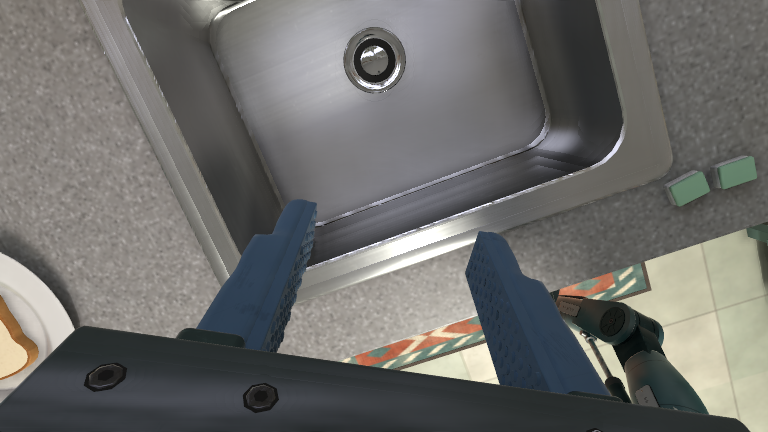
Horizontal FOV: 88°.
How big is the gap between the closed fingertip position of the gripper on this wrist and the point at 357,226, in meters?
0.415

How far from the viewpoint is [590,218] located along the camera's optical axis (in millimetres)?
457

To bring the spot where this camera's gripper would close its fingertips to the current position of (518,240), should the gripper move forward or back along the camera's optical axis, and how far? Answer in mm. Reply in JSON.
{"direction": "forward", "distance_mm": 313}

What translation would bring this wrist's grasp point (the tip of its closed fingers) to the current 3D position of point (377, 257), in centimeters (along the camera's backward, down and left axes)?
(-32.0, 4.0, 1.2)

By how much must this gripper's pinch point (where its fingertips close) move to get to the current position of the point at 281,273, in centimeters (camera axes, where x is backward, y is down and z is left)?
(4.9, 0.6, 3.0)

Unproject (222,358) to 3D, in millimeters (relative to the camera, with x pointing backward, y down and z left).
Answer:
(-60, 21, 24)

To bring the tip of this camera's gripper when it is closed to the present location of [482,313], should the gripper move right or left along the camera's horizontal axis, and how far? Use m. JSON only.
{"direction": "right", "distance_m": 0.028}

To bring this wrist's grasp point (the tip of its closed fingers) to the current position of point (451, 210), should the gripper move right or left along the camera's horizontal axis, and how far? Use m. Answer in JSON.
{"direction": "right", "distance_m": 0.077}

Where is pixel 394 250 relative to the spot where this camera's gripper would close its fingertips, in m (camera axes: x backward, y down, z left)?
(-0.317, 0.032, -0.008)

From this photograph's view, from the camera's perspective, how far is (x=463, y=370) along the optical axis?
1526 millimetres

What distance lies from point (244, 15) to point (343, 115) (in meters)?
0.198

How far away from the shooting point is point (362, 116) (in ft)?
1.981

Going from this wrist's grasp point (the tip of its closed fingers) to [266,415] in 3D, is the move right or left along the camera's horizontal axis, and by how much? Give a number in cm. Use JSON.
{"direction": "left", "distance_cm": 2.0}

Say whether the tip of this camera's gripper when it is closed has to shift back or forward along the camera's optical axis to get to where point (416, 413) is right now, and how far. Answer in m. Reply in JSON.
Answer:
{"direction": "back", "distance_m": 0.095}

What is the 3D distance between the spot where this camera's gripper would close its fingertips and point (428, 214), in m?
0.350

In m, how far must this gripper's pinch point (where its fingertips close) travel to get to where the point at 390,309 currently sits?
0.353

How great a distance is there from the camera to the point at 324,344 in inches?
19.81

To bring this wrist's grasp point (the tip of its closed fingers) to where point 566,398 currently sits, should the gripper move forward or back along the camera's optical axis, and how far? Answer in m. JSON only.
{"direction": "back", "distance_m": 0.087}

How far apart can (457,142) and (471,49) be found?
13.3cm

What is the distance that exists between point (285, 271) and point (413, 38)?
0.548m
